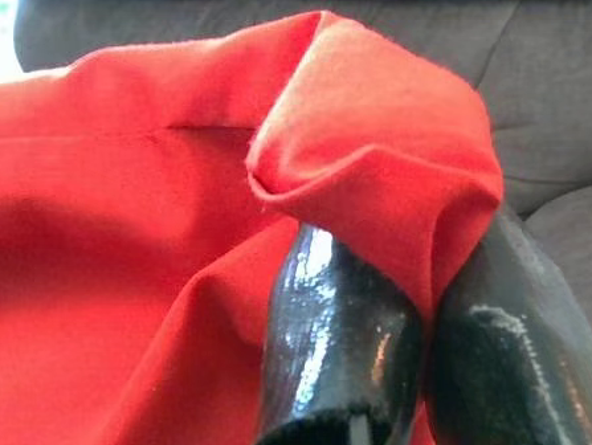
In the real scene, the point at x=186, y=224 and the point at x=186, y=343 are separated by 24 mm, point to point.
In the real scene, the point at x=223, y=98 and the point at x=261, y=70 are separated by 9 mm, point to point.
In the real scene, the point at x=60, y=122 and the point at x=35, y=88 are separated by 8 mm, point to point.
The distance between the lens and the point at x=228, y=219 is 103 mm.
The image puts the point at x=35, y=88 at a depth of 106 mm.
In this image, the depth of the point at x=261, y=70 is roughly 95 mm.
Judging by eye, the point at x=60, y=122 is 106 mm from the camera.
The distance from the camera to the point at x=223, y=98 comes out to 98 mm.
